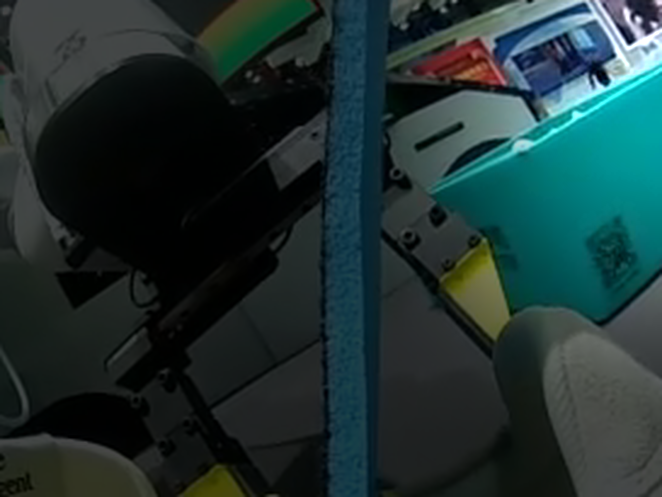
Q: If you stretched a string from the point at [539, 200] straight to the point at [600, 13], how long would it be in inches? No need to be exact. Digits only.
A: 295
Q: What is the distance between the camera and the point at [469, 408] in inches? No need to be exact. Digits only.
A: 14
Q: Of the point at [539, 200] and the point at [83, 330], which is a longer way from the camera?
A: point at [83, 330]
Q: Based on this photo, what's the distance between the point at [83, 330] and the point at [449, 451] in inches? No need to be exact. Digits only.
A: 97
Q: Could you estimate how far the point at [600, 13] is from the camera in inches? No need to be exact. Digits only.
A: 236
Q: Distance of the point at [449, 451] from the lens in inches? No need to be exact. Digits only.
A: 12
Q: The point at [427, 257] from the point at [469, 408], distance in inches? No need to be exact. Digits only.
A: 9
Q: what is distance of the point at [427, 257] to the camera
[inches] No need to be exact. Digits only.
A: 6
